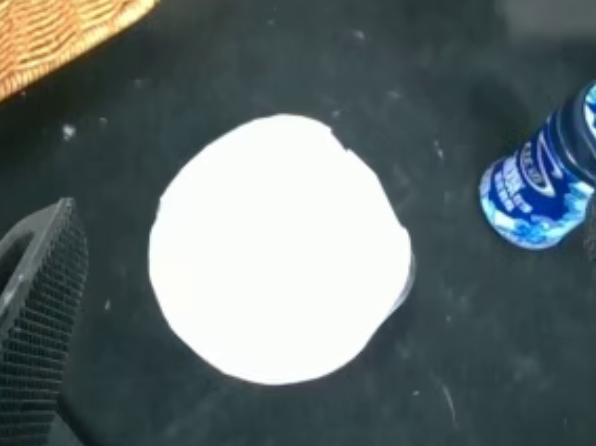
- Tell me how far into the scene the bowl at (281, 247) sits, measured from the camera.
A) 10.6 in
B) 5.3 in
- A
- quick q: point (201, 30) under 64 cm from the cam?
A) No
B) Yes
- B
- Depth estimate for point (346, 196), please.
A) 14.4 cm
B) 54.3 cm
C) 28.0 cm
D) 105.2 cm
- C
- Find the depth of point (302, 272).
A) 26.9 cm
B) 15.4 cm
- A
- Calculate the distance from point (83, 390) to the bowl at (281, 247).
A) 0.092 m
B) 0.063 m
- A
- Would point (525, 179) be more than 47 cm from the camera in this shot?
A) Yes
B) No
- B
